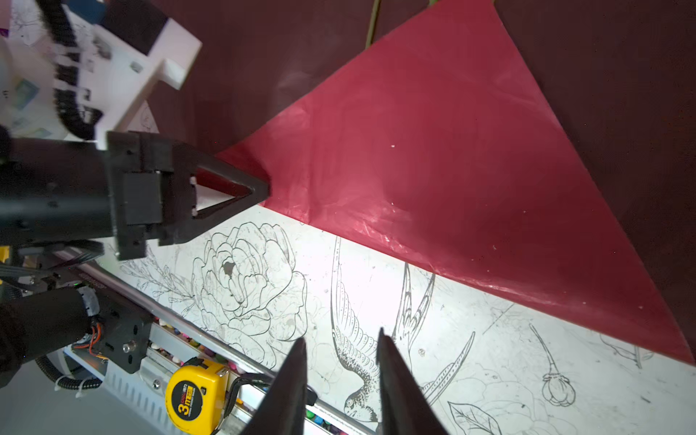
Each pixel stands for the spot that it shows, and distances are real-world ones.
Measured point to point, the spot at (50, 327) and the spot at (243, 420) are two hundred seventeen millimetres apart.
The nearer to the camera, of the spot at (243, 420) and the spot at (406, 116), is the spot at (406, 116).
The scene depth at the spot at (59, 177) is one hundred thirty-eight millimetres.
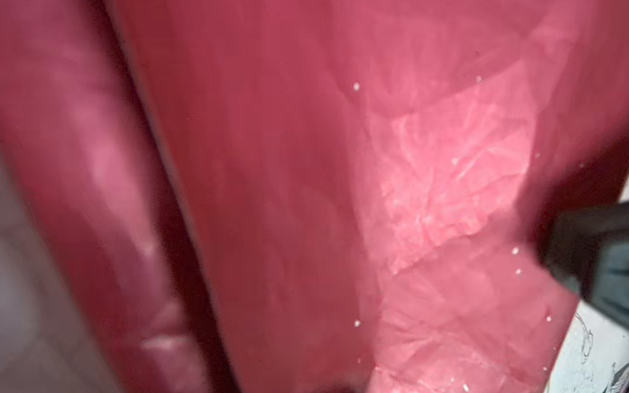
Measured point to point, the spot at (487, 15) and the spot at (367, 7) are twenty-four millimetres apart.
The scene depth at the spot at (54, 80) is fifty-two millimetres.
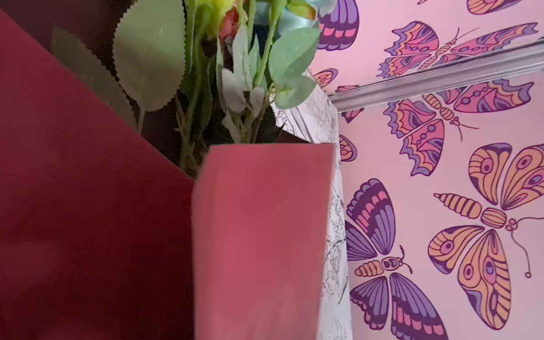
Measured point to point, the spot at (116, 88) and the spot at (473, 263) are seven hundred six millimetres apart.
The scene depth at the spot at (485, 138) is six hundred eighty-nine millimetres.
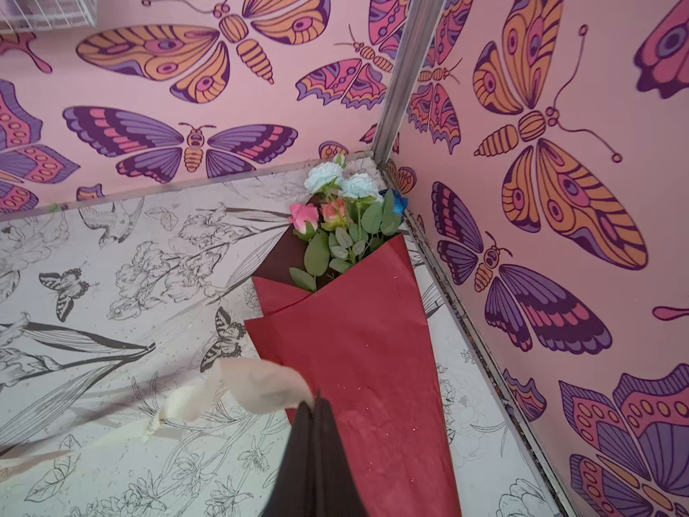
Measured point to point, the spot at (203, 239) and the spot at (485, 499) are five hundred thirty-six millimetres apart.
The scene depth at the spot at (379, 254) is four hundred sixty-two millimetres.
